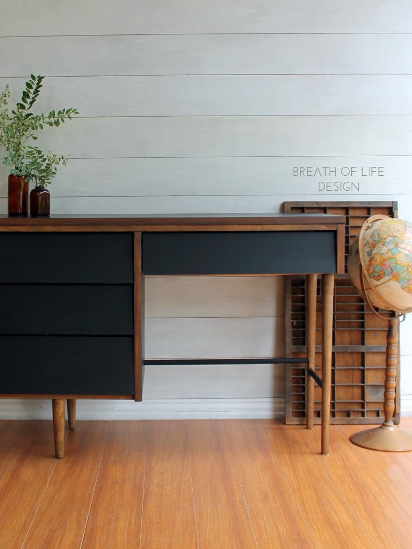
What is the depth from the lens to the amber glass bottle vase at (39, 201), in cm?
231.6
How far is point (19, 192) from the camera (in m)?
2.316
